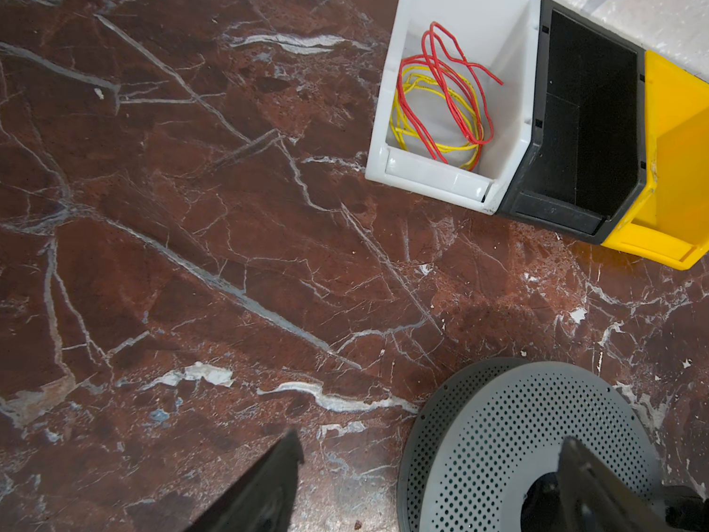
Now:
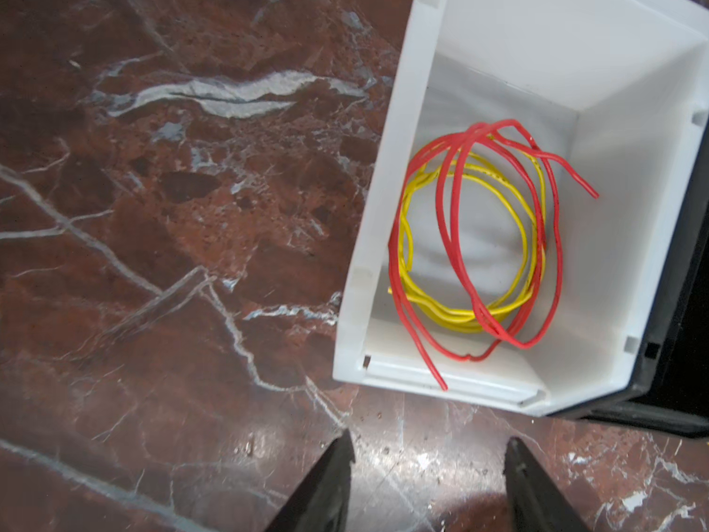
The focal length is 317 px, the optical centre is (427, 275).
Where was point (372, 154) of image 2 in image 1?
[377, 78]
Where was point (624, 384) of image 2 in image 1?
[528, 143]
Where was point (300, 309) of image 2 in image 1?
[337, 160]
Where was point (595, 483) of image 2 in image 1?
[547, 298]
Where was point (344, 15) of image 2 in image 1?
[358, 13]
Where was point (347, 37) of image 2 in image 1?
[361, 23]
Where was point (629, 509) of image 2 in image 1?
[576, 321]
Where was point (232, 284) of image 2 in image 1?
[295, 140]
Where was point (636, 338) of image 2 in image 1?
[529, 118]
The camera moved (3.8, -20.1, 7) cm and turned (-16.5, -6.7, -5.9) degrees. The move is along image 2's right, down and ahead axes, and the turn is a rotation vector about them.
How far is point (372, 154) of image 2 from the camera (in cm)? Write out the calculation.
In image 1: (377, 78)
Lens distortion: small, but non-square pixels can throw off triangulation
Depth by eye ~ 18.0 cm
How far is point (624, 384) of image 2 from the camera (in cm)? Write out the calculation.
In image 1: (528, 143)
Lens distortion: small, but non-square pixels can throw off triangulation
Depth by eye ~ 13.5 cm
